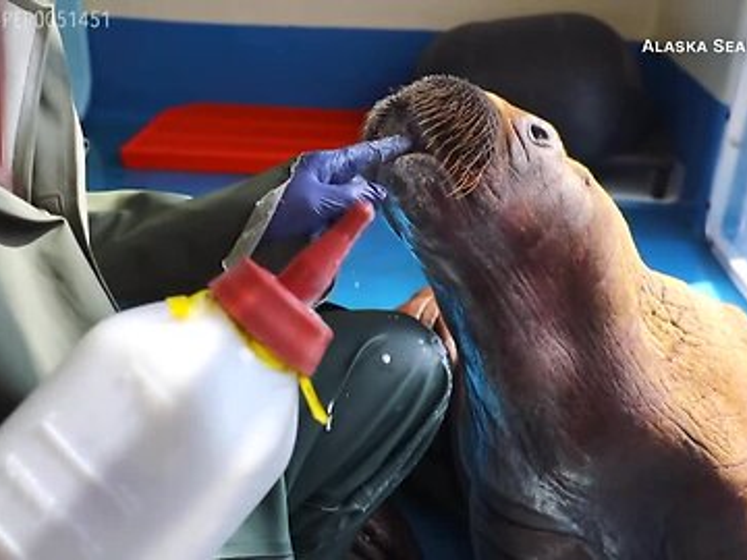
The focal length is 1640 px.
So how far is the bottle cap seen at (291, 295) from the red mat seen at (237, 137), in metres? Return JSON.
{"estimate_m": 2.30}
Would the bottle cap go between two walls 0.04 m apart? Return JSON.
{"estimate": false}
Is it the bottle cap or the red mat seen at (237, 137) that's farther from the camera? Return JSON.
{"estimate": "red mat"}
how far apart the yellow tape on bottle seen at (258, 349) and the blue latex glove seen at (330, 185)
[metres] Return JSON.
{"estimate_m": 0.45}
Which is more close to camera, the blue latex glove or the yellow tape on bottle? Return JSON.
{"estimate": "yellow tape on bottle"}
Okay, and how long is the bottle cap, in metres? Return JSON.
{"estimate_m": 0.12}
